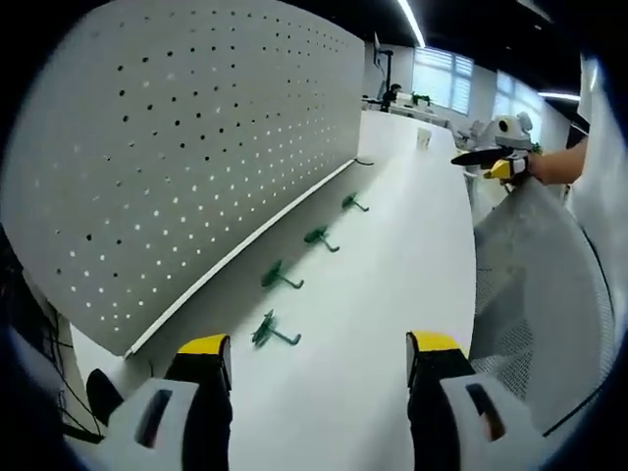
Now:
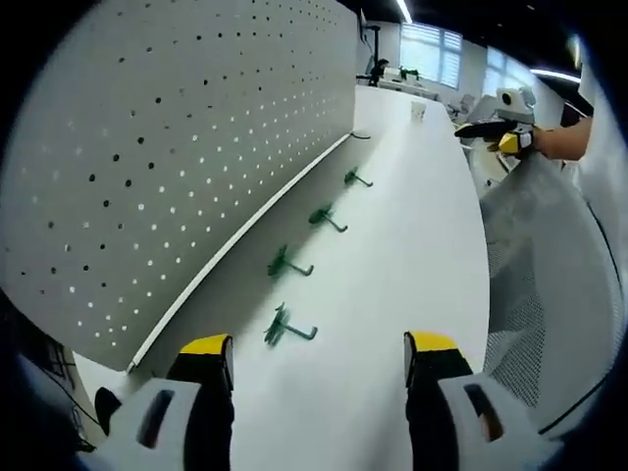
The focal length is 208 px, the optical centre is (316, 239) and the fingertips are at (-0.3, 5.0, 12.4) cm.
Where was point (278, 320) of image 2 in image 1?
[266, 325]
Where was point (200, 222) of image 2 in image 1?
[206, 232]
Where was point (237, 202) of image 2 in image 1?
[241, 218]
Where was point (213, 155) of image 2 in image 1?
[222, 174]
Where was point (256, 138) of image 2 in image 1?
[262, 162]
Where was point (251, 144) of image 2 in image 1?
[257, 167]
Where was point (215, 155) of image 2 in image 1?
[223, 174]
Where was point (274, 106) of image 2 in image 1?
[279, 133]
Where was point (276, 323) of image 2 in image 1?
[264, 327]
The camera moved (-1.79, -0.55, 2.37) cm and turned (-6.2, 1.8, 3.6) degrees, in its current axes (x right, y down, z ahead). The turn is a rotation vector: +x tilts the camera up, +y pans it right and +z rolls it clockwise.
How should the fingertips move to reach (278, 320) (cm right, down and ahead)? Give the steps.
In image 1: (266, 325)
Lens distortion: too large to triangulate
Depth by eye ≈ 19.0 cm
Right of the camera ≈ -3.8 cm
Down from the camera ≈ 7.9 cm
Offset = (right, down, depth) - fingertips = (-3.8, 7.9, 19.0) - (-0.3, 5.0, 12.4) = (-3.5, 2.9, 6.6) cm
Would closing now pinch that exact spot? no
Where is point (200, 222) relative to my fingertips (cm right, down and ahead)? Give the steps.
In image 1: (206, 232)
Lens distortion: too large to triangulate
Depth by eye ≈ 20.5 cm
Right of the camera ≈ -12.9 cm
Down from the camera ≈ -1.9 cm
Offset = (right, down, depth) - fingertips = (-12.9, -1.9, 20.5) - (-0.3, 5.0, 12.4) = (-12.6, -6.9, 8.1) cm
Would closing now pinch that exact spot? no
